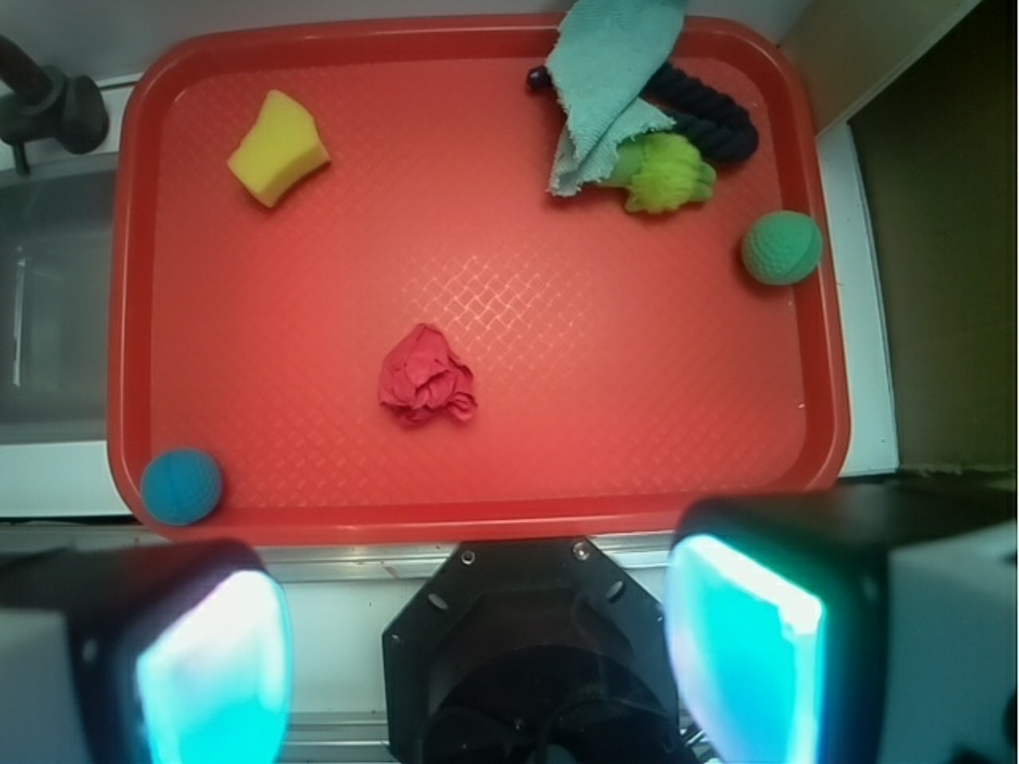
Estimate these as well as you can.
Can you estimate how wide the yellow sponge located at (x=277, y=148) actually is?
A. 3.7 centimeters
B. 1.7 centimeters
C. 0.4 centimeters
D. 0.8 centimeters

A

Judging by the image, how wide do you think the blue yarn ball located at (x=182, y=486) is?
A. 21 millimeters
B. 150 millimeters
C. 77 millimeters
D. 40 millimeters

D

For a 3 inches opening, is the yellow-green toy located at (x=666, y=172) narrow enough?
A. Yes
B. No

A

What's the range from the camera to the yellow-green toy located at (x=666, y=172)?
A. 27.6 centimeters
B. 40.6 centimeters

A

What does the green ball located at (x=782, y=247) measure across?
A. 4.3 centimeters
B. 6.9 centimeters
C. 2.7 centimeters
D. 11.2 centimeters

A

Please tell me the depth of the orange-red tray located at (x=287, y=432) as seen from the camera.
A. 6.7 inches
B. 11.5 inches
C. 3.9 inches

B

